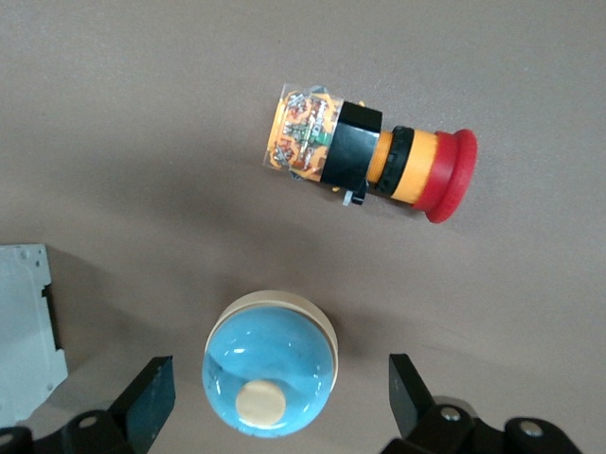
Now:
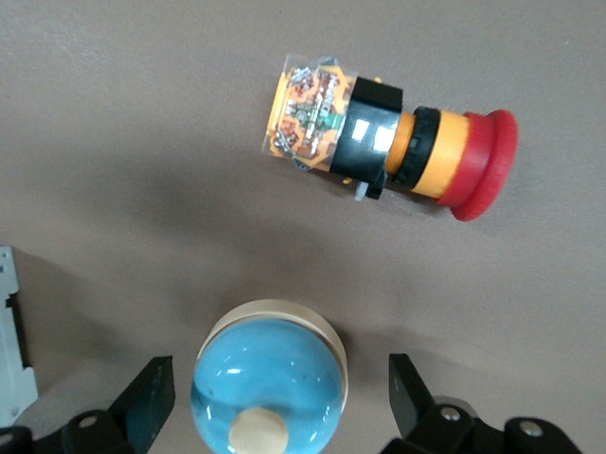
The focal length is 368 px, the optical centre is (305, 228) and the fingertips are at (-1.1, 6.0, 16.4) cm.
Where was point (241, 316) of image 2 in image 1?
[246, 304]
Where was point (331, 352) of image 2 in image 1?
[323, 335]
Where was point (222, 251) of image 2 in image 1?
[229, 248]
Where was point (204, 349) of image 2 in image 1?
[213, 333]
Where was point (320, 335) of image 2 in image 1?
[314, 321]
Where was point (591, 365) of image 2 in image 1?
[550, 348]
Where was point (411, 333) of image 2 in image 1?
[393, 319]
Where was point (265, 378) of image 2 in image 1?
[266, 356]
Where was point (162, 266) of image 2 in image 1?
[176, 261]
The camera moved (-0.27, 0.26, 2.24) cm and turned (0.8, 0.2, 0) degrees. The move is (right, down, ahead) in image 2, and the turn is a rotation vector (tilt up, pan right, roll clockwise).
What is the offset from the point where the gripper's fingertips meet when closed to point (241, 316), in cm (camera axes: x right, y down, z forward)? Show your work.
In image 1: (246, 304)
Lens distortion: small
Corrected for the turn = (246, 304) rotated by (-0.8, -0.2, 0) degrees = (245, 309)
Disparity in y = 309 − 316 = -7 px, too small to triangulate
Depth ≈ 14.6 cm
Right of the camera = (x − centre x) × depth ÷ focal length = (241 − 305) × 14.6 ÷ 368 = -2.5 cm
Down from the camera = (y − centre y) × depth ÷ focal length = (316 − 228) × 14.6 ÷ 368 = 3.5 cm
Offset = (right, down, depth) − fingertips = (-2.5, 3.5, 14.6) − (-1.1, 6.0, 16.4) = (-1.4, -2.5, -1.8) cm
Between the fingers? no
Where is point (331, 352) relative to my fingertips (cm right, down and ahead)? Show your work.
In image 1: (323, 335)
Lens distortion: small
Corrected for the turn = (323, 335) rotated by (-0.8, -0.2, 0) degrees = (322, 341)
Disparity in y = 341 − 352 = -11 px
Pixels from centre = 341 − 228 = 113 px
Depth = (focal length × move down − pixels from centre × move ahead) ÷ disparity = (368 × 0.26 − 113 × 2.24) ÷ (-11) = (95.68 − 253.12) ÷ (-11) = -157.44 ÷ (-11) = 14.3 cm
Right of the camera = (x − centre x) × depth ÷ focal length = (331 − 305) × 14.3 ÷ 368 = 1.0 cm
Down from the camera = (y − centre y) × depth ÷ focal length = (352 − 228) × 14.3 ÷ 368 = 4.8 cm
Offset = (right, down, depth) − fingertips = (1.0, 4.8, 14.3) − (-1.1, 6.0, 16.4) = (2.1, -1.2, -2.1) cm
Between the fingers? maybe
